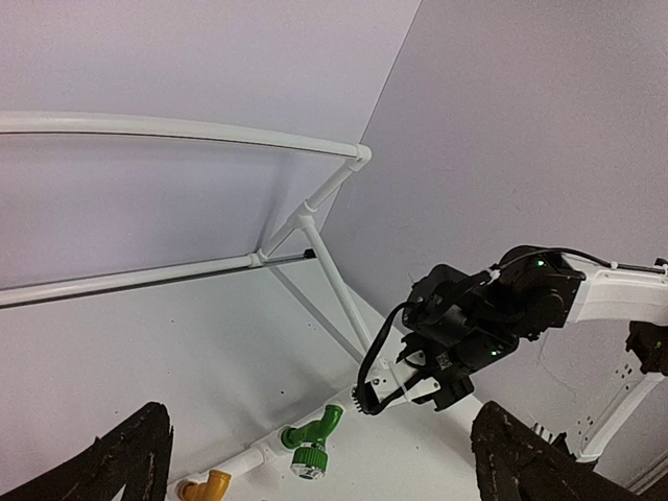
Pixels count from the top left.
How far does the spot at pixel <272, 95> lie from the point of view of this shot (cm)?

63.4 centimetres

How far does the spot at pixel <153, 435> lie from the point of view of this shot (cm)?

8.2 centimetres

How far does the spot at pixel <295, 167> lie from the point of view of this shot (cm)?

78.9 centimetres

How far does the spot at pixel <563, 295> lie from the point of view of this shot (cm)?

28.2 centimetres

